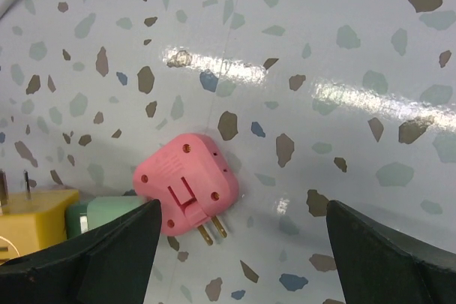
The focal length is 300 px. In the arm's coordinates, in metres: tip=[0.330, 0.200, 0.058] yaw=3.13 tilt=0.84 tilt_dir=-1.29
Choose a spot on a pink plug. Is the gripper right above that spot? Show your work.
Pink plug: pixel (187, 175)
Where the gripper would land: (266, 194)
Error right in the picture ~ -0.048 m
Error up in the picture ~ 0.012 m
Picture right, in the arm's axes = (cos(yaw), sin(yaw)) = (cos(3.13), sin(3.13)) = (-1.000, 0.012)
Picture up, in the arm's axes = (-sin(yaw), cos(yaw)) = (-0.012, -1.000)
Move = error right * picture right + error up * picture up = -0.048 * (-1.000, 0.012) + 0.012 * (-0.012, -1.000) = (0.048, -0.013) m
Goal = tip + move = (0.330, 0.200) + (0.048, -0.013) = (0.378, 0.187) m
Length of the move = sqrt(0.048**2 + (-0.013)**2) = 0.050 m
Lined up (within 0.02 m)? 0.050 >= 0.02, so no
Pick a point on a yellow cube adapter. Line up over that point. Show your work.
Yellow cube adapter: pixel (32, 216)
Where the gripper would land: (266, 194)
Error right in the picture ~ -0.103 m
Error up in the picture ~ -0.004 m
Picture right, in the arm's axes = (cos(yaw), sin(yaw)) = (cos(3.13), sin(3.13)) = (-1.000, 0.012)
Picture up, in the arm's axes = (-sin(yaw), cos(yaw)) = (-0.012, -1.000)
Move = error right * picture right + error up * picture up = -0.103 * (-1.000, 0.012) + (-0.004) * (-0.012, -1.000) = (0.103, 0.003) m
Goal = tip + move = (0.330, 0.200) + (0.103, 0.003) = (0.433, 0.203) m
Length of the move = sqrt(0.103**2 + 0.003**2) = 0.103 m
Lined up before the move (within 0.02 m)? 0.103 >= 0.02, so no
